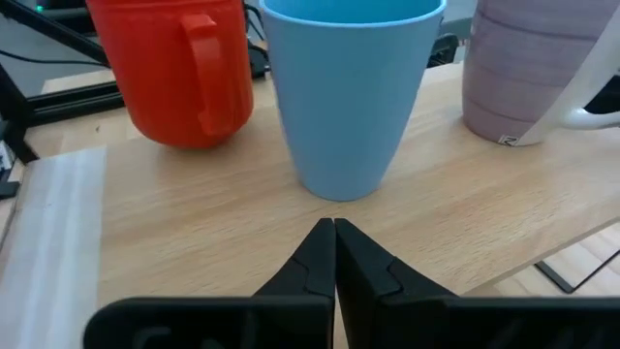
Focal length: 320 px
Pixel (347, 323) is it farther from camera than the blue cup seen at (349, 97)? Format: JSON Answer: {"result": false}
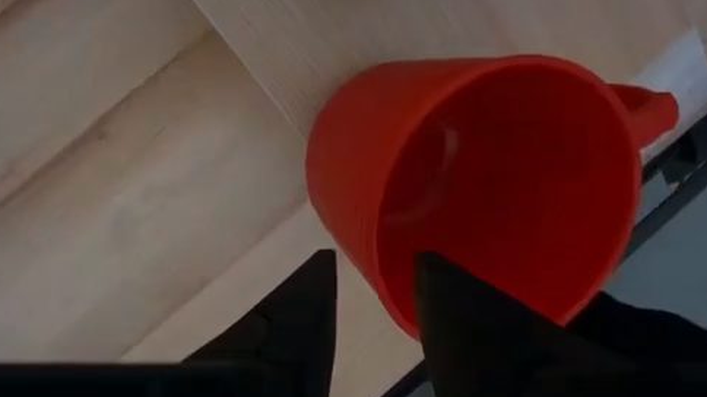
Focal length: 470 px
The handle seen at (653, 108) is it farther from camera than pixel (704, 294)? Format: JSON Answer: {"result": false}
